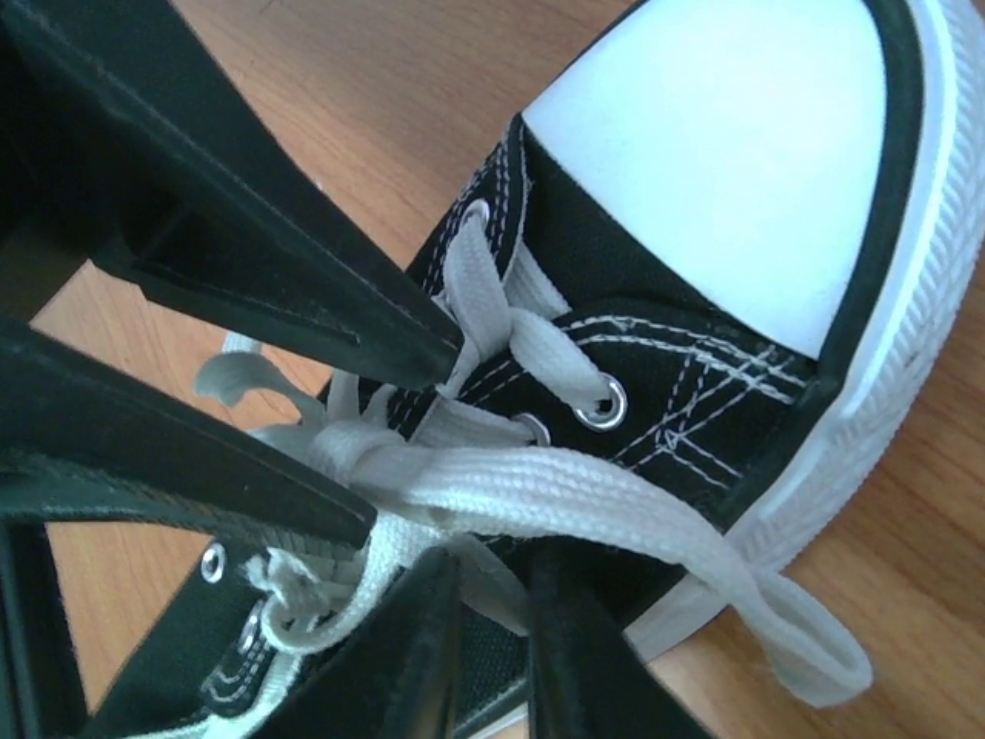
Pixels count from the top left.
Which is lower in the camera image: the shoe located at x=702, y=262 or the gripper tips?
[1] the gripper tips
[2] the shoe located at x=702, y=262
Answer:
[1]
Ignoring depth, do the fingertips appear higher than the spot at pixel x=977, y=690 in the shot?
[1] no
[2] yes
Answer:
[2]
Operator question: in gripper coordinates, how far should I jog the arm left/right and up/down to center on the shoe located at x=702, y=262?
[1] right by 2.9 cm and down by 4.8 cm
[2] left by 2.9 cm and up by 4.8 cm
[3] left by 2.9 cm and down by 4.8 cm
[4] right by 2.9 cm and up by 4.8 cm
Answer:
[4]
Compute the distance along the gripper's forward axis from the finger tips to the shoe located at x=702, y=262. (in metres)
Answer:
0.014 m.
